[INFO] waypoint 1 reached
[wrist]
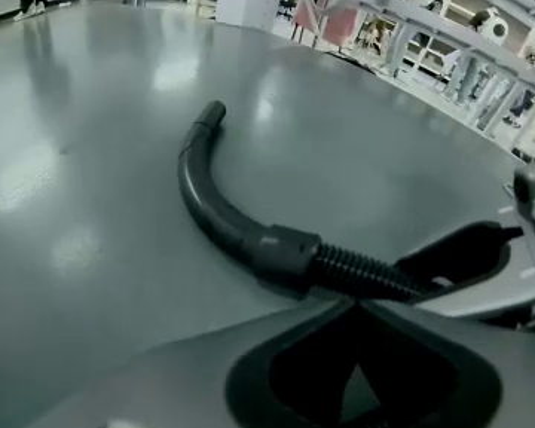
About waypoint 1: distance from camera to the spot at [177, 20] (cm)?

93.9 centimetres.

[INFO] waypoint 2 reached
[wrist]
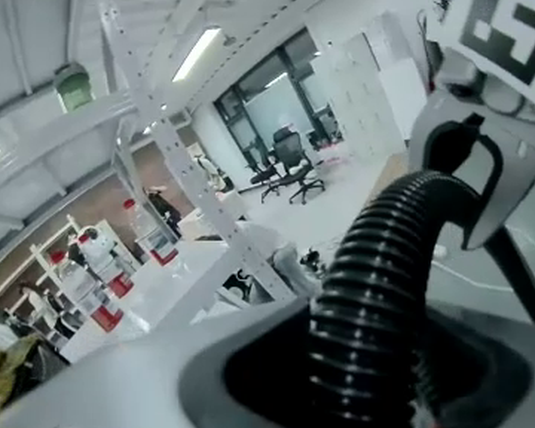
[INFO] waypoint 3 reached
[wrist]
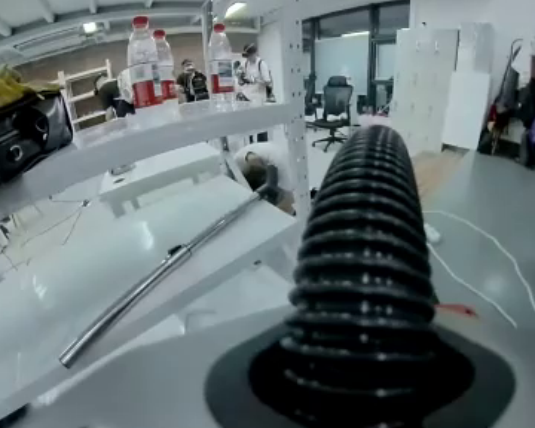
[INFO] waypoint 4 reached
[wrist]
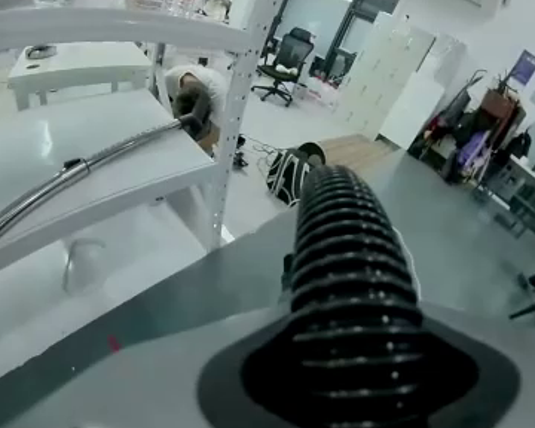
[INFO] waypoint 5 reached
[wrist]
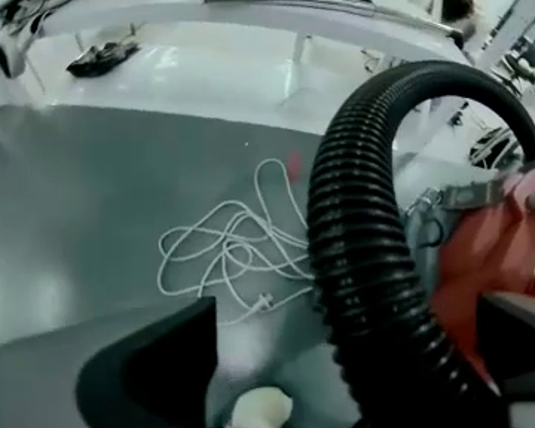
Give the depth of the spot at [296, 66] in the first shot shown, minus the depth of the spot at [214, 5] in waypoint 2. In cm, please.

-152.3 centimetres.

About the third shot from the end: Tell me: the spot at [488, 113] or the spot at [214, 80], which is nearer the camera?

The spot at [214, 80].

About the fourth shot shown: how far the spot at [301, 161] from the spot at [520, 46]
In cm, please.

341.3 centimetres.

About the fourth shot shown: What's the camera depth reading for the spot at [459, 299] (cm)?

92.8 centimetres.

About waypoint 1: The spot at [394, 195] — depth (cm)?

27.6 centimetres.

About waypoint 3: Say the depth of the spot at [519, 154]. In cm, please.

150.5 centimetres.

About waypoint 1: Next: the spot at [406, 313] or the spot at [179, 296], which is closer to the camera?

The spot at [406, 313].

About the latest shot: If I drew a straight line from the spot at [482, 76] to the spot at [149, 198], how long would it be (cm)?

74.2 centimetres.

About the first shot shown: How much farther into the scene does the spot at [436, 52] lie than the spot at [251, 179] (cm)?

299.3 centimetres.

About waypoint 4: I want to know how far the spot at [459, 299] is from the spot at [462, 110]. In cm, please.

245.2 centimetres.

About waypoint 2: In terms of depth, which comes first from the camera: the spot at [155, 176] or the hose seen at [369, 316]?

The hose seen at [369, 316].

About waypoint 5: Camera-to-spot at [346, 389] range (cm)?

43.0 centimetres.

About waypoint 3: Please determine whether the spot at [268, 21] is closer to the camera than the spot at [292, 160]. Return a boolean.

False

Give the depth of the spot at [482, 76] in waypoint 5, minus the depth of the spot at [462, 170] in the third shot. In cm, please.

-138.6 centimetres.

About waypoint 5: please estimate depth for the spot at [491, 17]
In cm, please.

191.1 centimetres.

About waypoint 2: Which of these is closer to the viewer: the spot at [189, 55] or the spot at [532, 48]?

The spot at [532, 48].

